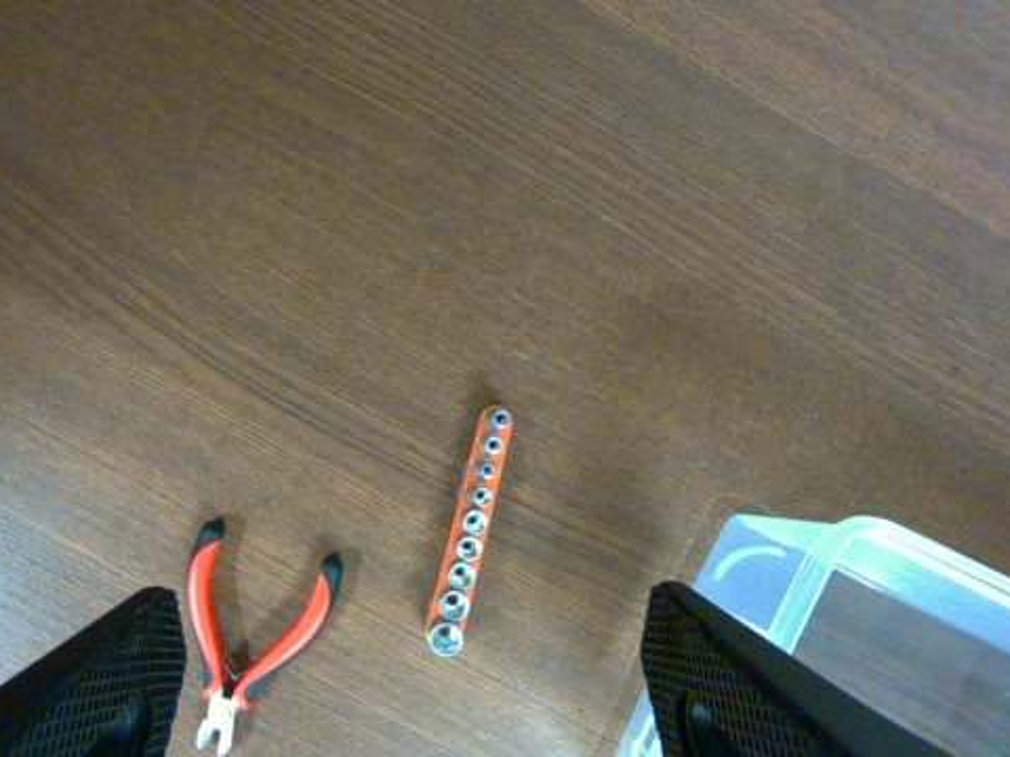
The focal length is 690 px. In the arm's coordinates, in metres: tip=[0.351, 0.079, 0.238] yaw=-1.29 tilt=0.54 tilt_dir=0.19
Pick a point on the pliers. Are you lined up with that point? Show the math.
Pliers: pixel (232, 690)
Going straight down, the gripper lands at: (389, 490)
Error right in the picture ≈ -0.074 m
Error up in the picture ≈ -0.095 m
Picture right, in the arm's axes = (cos(yaw), sin(yaw)) = (cos(-1.29), sin(-1.29)) = (0.277, -0.961)
Picture up, in the arm's axes = (-sin(yaw), cos(yaw)) = (0.961, 0.277)
Move = error right × picture right + error up × picture up = -0.074 × (0.277, -0.961) + (-0.095) × (0.961, 0.277) = (-0.112, 0.045) m
New position = tip + move = (0.351, 0.079) + (-0.112, 0.045) = (0.239, 0.124) m
Length of the move = √((-0.112)² + 0.045²) = 0.121 m
Lined up (within 0.02 m)? 0.121 ≥ 0.02, so no
